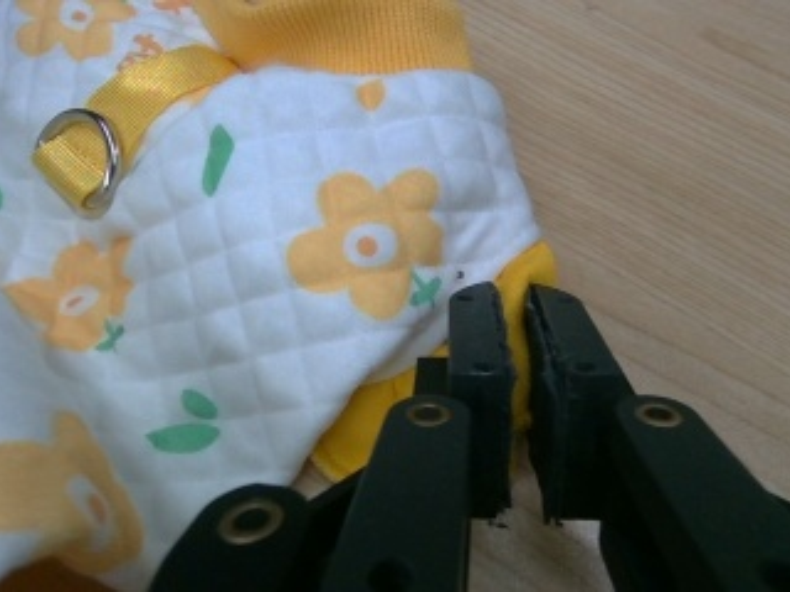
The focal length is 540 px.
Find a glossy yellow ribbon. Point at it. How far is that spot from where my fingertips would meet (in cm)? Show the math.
Where the fingertips would meet: at (505, 326), depth: about 11.2 cm
Glossy yellow ribbon: at (154, 82), depth: about 11.9 cm
Forward = object depth - fingertip depth = 11.9 - 11.2 = 0.7 cm
Right of the fingertips: about -7.8 cm
Down from the fingertips: about -5.4 cm
Total distance = sqrt(forward^2 + right^2 + down^2) = sqrt(0.7^2 + (-7.8)^2 + (-5.4)^2) = 9.5 cm
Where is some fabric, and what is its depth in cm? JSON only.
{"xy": [171, 331], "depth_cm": 10.4}
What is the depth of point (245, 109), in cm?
10.7
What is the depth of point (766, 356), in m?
0.113
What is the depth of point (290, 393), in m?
0.095
